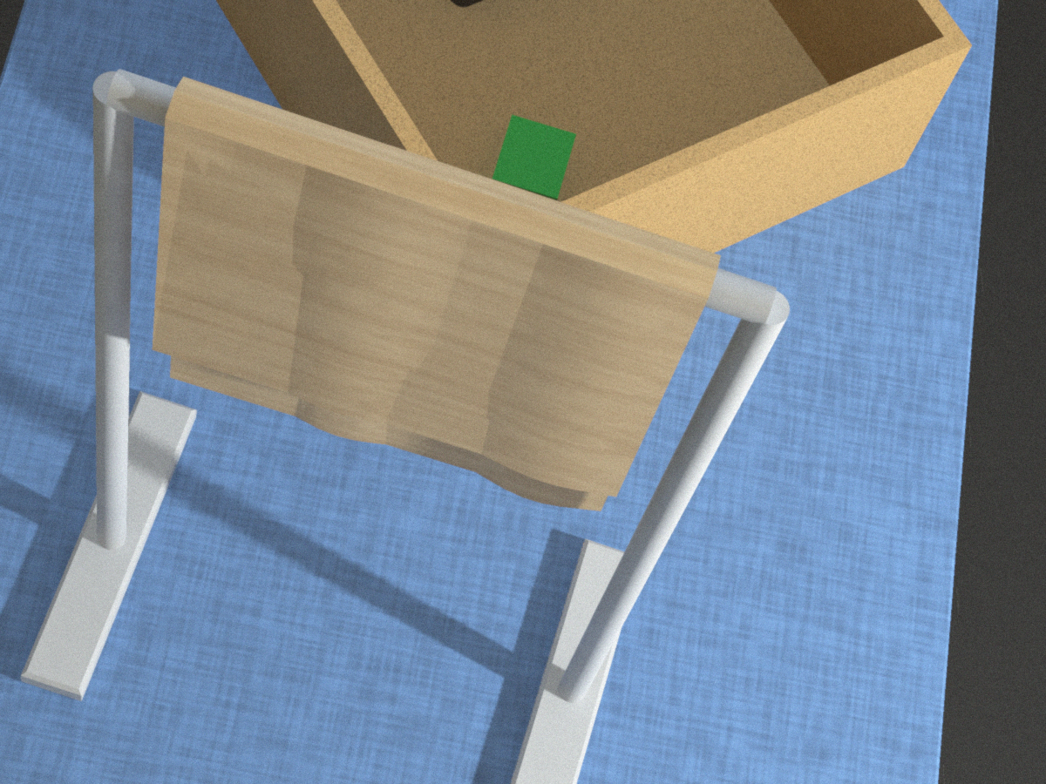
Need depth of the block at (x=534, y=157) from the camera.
About 128 centimetres.
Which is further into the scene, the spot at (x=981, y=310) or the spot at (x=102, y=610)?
The spot at (x=981, y=310), I'd say.
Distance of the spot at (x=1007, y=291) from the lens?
Estimated at 224 centimetres.
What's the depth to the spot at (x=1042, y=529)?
213 centimetres from the camera.
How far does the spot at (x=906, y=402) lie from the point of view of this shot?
The camera is 127 centimetres from the spot at (x=906, y=402).
